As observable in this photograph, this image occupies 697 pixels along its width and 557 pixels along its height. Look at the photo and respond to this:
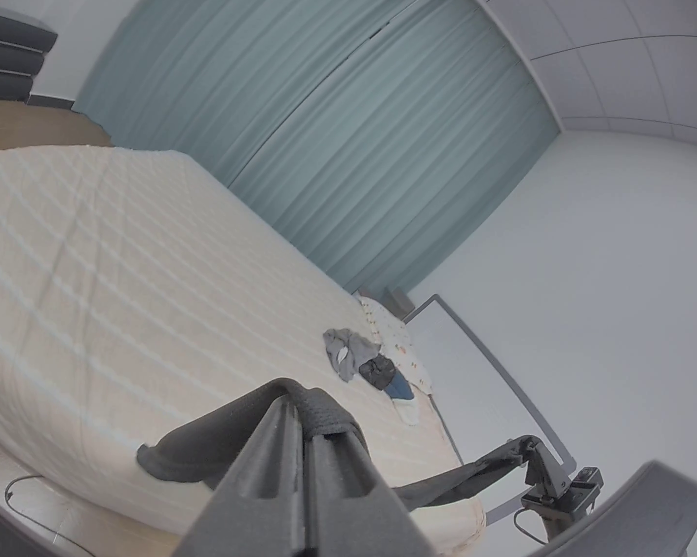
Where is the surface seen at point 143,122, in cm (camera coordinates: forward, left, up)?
(125.0, 144.8, 115.7)

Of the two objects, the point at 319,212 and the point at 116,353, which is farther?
the point at 319,212

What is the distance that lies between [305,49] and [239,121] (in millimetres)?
684

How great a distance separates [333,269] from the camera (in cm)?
202.7

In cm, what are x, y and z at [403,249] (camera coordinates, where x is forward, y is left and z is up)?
(209.0, -45.6, 24.1)

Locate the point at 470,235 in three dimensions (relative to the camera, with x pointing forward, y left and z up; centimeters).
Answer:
(214.9, -108.5, 36.9)

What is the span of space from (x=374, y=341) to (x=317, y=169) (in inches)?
47.48

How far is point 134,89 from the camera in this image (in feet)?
3.676

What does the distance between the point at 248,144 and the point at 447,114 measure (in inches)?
58.84

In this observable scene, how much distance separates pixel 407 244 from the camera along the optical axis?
2.077m

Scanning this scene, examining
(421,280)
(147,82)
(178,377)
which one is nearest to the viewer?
(178,377)

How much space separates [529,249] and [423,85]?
1.373 meters

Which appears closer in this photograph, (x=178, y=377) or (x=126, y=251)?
(x=178, y=377)

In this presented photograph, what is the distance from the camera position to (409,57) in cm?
144.7

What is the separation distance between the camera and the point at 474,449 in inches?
41.48

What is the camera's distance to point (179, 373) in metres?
0.362

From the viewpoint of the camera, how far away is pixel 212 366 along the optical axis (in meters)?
0.437

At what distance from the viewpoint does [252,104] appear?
139.6 cm

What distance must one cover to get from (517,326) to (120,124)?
3028 mm

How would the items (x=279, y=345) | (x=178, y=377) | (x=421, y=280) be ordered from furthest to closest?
(x=421, y=280) → (x=279, y=345) → (x=178, y=377)

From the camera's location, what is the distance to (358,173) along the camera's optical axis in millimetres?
1751

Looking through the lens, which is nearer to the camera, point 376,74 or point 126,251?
point 126,251

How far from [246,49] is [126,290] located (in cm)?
180.4
